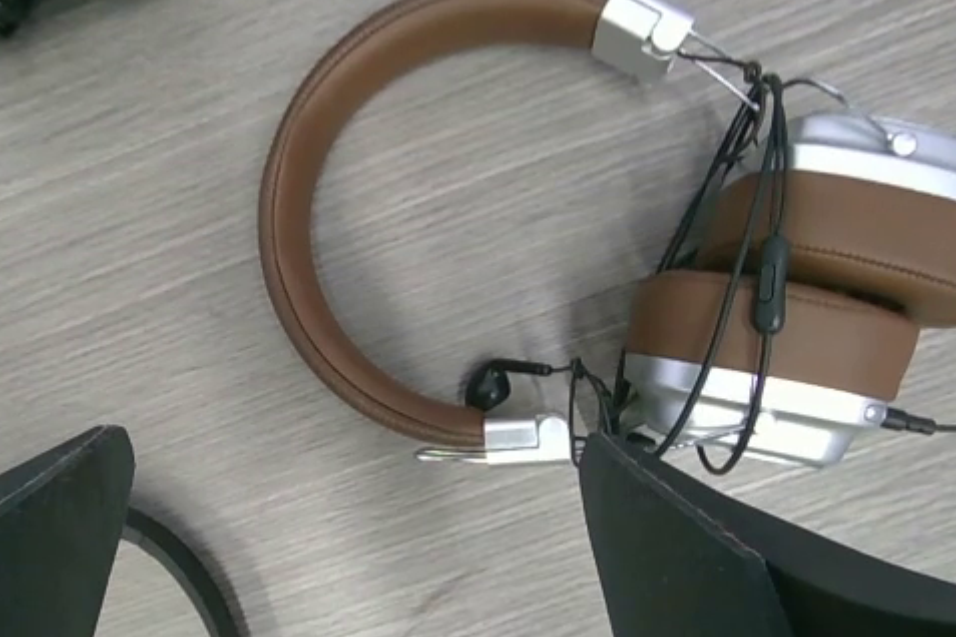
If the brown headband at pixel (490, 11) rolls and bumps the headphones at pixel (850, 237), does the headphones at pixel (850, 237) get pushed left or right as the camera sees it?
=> right
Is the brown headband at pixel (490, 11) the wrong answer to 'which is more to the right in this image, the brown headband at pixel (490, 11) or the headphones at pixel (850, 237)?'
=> yes
